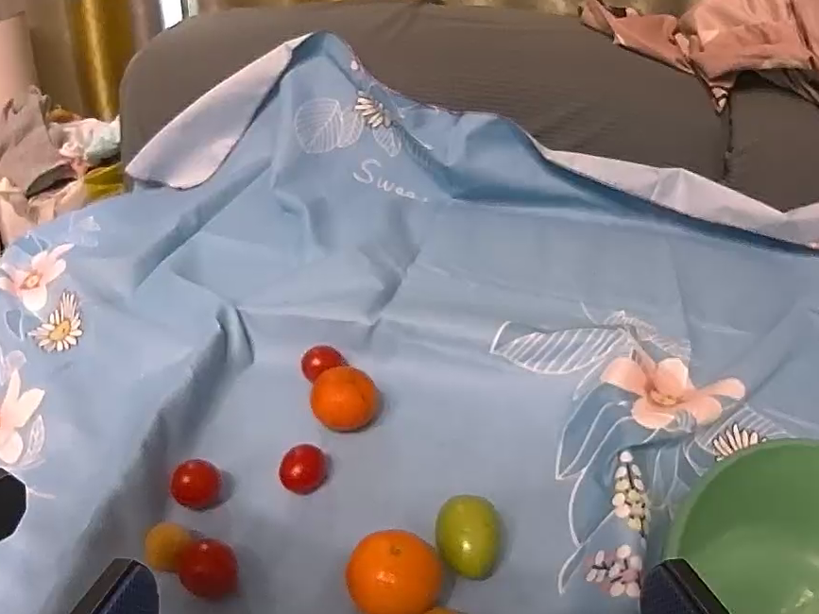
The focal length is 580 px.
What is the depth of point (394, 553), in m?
0.260
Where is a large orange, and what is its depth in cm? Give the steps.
Position in the image: (394, 574)
Endpoints: (346, 568), (442, 584)
Size in pixels = √((442 - 346)² + (584 - 568)²) = 97 px
Physical size ≈ 4.5 cm
Distance = focal length × physical size / size in pixels = 580 × 4.5 / 97 = 26.9 cm
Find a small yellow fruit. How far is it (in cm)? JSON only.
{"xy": [167, 546], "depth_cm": 28.0}
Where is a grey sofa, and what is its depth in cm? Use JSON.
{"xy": [497, 59], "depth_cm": 55.9}
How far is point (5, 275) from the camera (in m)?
0.476
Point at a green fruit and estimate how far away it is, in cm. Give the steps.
Position in the image: (469, 537)
Endpoints: (468, 495), (468, 578)
Size in pixels = 578 - 495 = 83 px
Physical size ≈ 4.2 cm
Distance = focal length × physical size / size in pixels = 580 × 4.2 / 83 = 29.3 cm
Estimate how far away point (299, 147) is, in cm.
58.3
